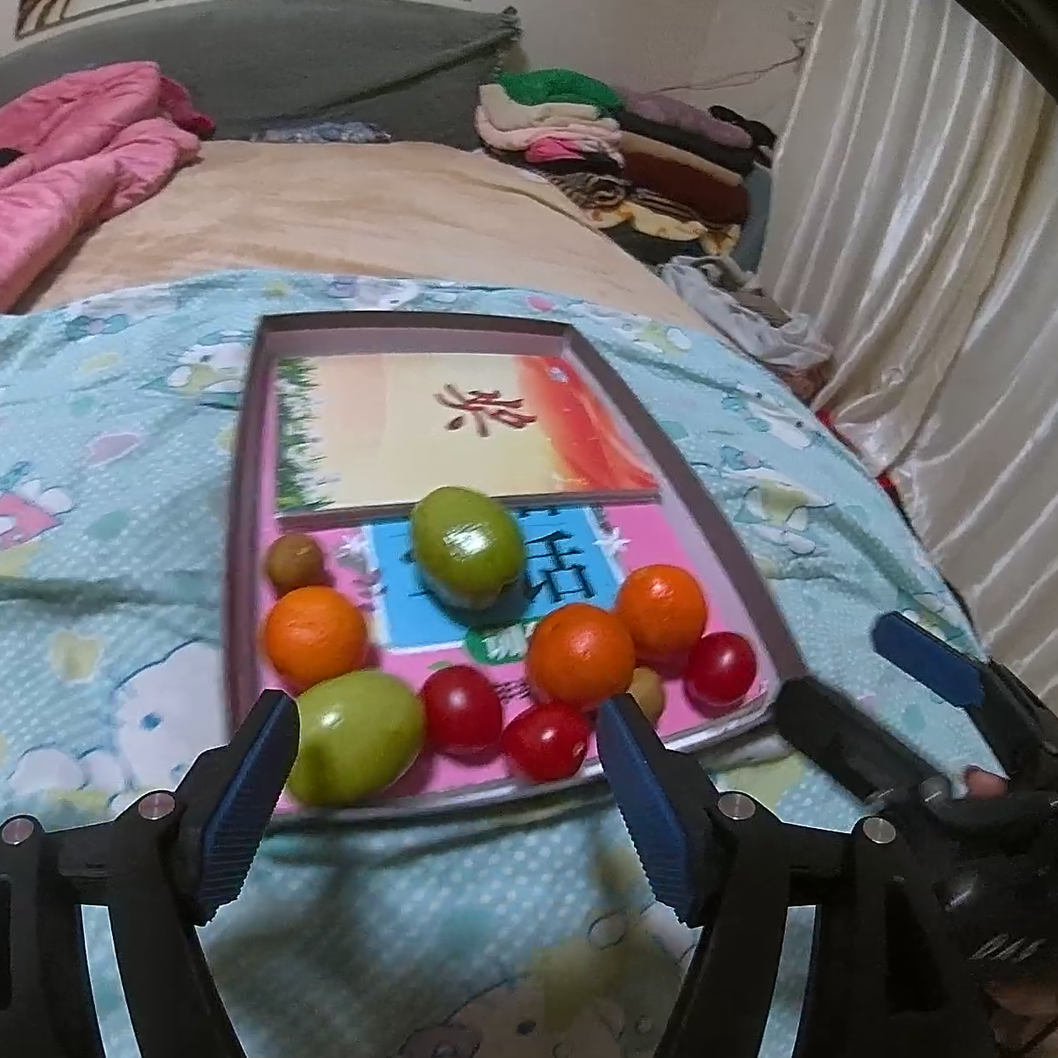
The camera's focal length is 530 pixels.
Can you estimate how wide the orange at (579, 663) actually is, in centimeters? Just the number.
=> 3.8
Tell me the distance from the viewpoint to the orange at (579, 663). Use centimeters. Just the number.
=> 16.9
